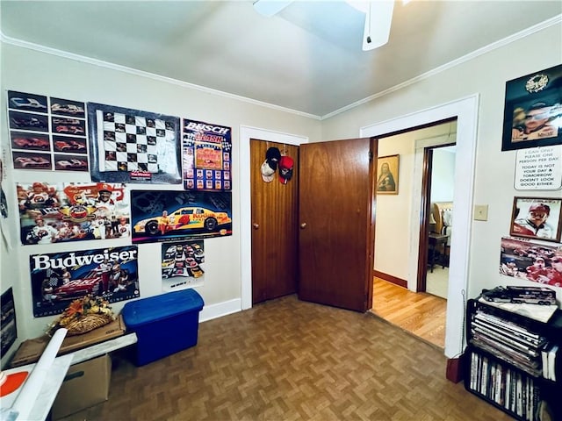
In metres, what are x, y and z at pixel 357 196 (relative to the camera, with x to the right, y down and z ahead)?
(0.83, -0.15, 2.44)

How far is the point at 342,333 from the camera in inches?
83.7

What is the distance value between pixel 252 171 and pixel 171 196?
0.89m

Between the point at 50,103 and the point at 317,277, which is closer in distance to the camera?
the point at 50,103

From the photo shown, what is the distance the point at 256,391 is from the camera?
4.90 feet

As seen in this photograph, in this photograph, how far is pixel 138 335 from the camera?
1.67 metres

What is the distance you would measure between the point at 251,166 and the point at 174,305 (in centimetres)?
156

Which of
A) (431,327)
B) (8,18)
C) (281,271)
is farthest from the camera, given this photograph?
(281,271)

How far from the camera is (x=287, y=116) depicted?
2.75 metres

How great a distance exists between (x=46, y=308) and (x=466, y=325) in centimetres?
298

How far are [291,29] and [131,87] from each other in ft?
4.61

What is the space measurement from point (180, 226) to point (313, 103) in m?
1.94

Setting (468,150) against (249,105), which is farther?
(249,105)

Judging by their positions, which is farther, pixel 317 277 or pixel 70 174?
pixel 317 277

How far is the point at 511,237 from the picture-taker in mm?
1464

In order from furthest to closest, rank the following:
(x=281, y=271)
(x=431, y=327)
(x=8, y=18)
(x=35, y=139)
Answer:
(x=281, y=271)
(x=431, y=327)
(x=35, y=139)
(x=8, y=18)

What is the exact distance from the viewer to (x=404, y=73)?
6.16 ft

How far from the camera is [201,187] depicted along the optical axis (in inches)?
87.7

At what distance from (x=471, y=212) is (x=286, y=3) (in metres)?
1.77

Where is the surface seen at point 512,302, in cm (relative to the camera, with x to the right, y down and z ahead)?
(138, 55, 135)

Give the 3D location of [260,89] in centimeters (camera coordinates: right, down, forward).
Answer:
(-20, -118, 222)

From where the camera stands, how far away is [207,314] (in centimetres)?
235

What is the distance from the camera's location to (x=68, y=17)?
132 centimetres
